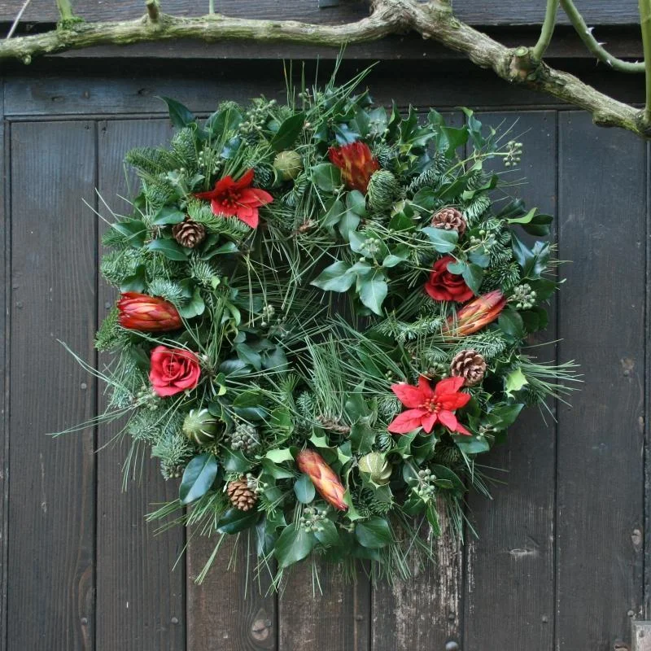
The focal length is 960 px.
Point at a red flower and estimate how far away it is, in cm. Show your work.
Pixel: (430, 405)
Edge pixels: (389, 423), (469, 397)
Apparent size = √((469 − 389)² + (423 − 397)²) = 84 px
Physical size ≈ 9.5 cm
Depth = focal length × physical size ÷ apparent size = 960 × 9.5 ÷ 84 = 108.6 cm
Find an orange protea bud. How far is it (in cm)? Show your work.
Pixel: (475, 314)
Edge pixels: (443, 334), (503, 296)
Apparent size = √((503 − 443)² + (334 − 296)²) = 71 px
Physical size ≈ 8.1 cm
Depth = focal length × physical size ÷ apparent size = 960 × 8.1 ÷ 71 = 109.5 cm
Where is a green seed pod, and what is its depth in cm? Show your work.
Pixel: (201, 426)
Edge pixels: (186, 416), (216, 439)
Apparent size = √((216 − 186)² + (439 − 416)²) = 38 px
Physical size ≈ 4.2 cm
Depth = focal length × physical size ÷ apparent size = 960 × 4.2 ÷ 38 = 106.1 cm
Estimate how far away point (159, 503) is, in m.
1.239
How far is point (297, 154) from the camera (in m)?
1.125
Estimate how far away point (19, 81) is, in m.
1.259
